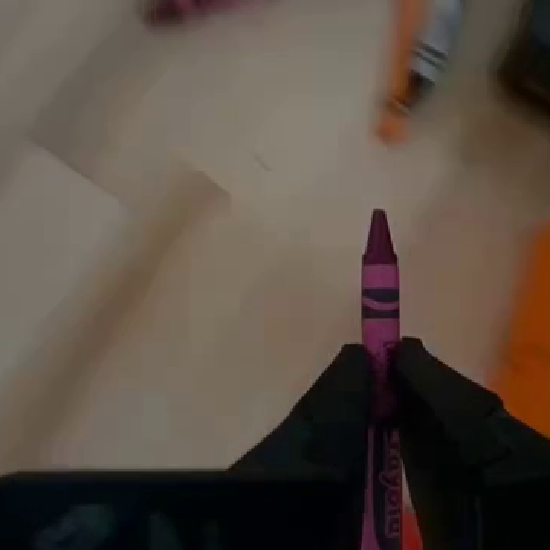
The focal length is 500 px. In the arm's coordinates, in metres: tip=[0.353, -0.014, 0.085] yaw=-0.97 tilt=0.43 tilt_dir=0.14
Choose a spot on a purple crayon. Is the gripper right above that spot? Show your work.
Purple crayon: at (379, 262)
Going straight down, the gripper lands at: (322, 336)
Gap right in the image ≈ -0.004 m
Gap up in the image ≈ 0.022 m
Image right, in the arm's axes = (cos(yaw), sin(yaw)) = (cos(-0.97), sin(-0.97)) = (0.565, -0.825)
Image up, in the arm's axes = (-sin(yaw), cos(yaw)) = (0.825, 0.565)
Move = gap right × image right + gap up × image up = -0.004 × (0.565, -0.825) + 0.022 × (0.825, 0.565) = (0.016, 0.016) m
New position = tip + move = (0.353, -0.014) + (0.016, 0.016) = (0.369, 0.002) m
Length of the move = √(0.016² + 0.016²) = 0.023 m
Lined up (within 0.02 m)? 0.023 ≥ 0.02, so no
